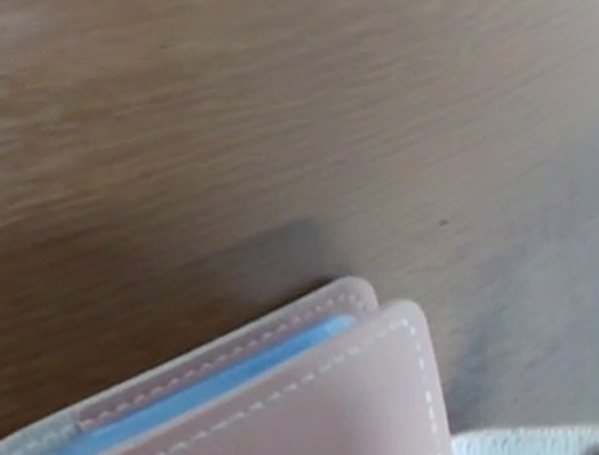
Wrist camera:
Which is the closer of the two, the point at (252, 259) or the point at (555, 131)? point at (252, 259)
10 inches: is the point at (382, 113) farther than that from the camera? no
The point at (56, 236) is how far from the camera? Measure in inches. 3.8
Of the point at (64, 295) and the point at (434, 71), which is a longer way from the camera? point at (434, 71)
